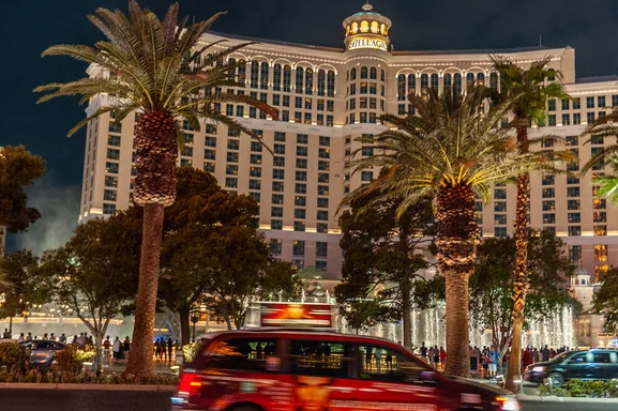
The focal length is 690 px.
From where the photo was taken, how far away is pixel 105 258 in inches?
1390

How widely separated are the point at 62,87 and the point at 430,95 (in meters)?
13.4

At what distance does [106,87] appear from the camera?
23.6 metres

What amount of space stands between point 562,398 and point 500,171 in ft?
26.6

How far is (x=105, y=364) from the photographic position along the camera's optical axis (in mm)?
33967

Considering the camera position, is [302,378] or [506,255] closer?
[302,378]

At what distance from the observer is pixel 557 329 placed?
78756mm

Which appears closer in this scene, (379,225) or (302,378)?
(302,378)

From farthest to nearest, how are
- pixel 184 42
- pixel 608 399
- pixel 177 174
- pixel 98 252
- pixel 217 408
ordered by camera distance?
pixel 177 174
pixel 98 252
pixel 184 42
pixel 608 399
pixel 217 408

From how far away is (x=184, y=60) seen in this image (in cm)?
2487

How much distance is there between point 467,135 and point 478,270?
1852 cm

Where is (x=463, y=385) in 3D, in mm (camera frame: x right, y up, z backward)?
(2364, -2766, -10551)

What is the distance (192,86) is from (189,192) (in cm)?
1873

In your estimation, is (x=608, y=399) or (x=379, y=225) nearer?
(x=608, y=399)

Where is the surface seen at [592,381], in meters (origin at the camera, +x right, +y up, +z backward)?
(8.88, -5.51, -21.51)

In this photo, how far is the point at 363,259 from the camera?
40.6m

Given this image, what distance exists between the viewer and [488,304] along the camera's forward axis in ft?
134

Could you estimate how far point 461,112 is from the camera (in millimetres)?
23360

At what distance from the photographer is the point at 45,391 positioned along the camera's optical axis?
18.7 metres

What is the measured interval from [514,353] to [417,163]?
7.97 metres

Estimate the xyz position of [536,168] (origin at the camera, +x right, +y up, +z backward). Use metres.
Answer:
(7.98, 1.30, -24.18)

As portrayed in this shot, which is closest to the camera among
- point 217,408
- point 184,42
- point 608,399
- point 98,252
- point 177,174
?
point 217,408

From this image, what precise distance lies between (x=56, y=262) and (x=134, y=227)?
14.4ft
